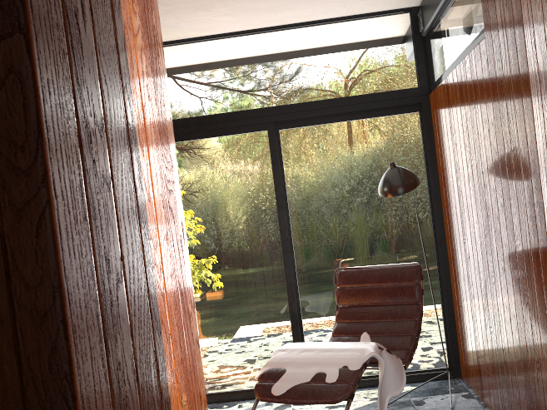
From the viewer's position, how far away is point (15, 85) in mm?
751

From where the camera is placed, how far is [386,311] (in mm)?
4506

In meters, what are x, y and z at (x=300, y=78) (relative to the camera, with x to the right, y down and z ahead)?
(0.18, -0.88, 5.18)

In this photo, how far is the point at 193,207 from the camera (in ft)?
17.1

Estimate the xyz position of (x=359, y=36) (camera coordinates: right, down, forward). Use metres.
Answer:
(0.59, -1.16, 5.15)

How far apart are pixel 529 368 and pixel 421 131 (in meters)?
2.26

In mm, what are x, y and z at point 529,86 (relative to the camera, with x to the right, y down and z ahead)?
(968, -450, 2830)

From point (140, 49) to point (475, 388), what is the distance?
3930 mm

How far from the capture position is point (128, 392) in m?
0.93

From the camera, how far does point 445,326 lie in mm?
5141

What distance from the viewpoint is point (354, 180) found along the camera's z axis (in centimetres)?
519

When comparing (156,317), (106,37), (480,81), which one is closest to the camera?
(106,37)

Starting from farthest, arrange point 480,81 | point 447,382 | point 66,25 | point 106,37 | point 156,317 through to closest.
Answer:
point 447,382
point 480,81
point 156,317
point 106,37
point 66,25

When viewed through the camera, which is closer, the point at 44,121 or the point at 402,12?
the point at 44,121

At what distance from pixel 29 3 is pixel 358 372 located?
10.2 feet

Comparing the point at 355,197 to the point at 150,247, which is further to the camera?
the point at 355,197

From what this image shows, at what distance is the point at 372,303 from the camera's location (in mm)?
4575

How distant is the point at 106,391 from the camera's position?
84 centimetres

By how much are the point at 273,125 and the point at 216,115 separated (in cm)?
40

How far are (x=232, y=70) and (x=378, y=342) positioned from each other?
2.15 meters

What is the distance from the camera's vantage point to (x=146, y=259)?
112 cm

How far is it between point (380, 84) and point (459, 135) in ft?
3.43
